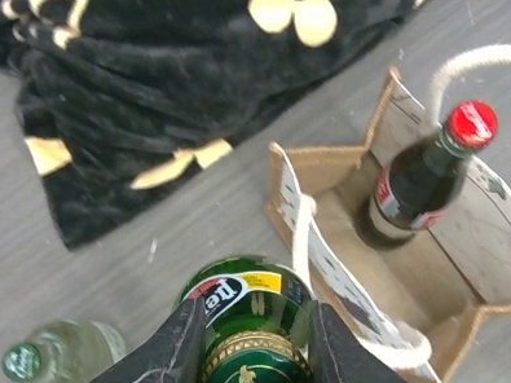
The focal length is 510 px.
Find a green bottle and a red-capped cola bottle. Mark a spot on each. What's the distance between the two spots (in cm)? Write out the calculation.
Green bottle: at (263, 316), depth ≈ 13.1 cm
Red-capped cola bottle: at (423, 179), depth ≈ 34.1 cm
Offset across the image ≈ 12.7 cm
Depth offset = 34.1 − 13.1 = 21.0 cm
Straight-line distance = √(offset across the image² + depth offset²) = √(12.7² + 21.0²) = 24.5 cm
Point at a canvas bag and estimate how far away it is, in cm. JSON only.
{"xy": [418, 299], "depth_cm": 50.4}
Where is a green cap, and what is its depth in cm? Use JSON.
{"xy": [256, 379], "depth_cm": 10.2}
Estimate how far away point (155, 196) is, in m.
0.525
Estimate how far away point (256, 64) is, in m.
0.461
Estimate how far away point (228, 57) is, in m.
0.449
